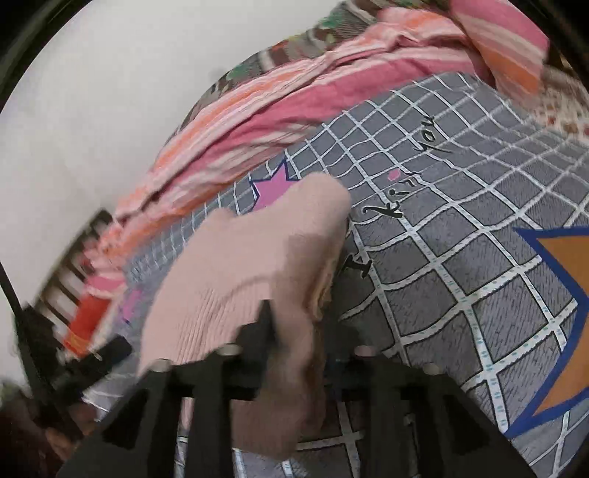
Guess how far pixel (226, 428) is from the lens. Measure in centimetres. Around 5 cm.
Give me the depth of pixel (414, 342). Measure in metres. I'd estimate 0.10 m.
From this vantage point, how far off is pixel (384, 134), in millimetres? Approximately 268 mm.
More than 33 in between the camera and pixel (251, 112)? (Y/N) N
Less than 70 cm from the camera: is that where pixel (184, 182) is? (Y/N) Y
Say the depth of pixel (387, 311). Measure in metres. The depth is 0.12 m.
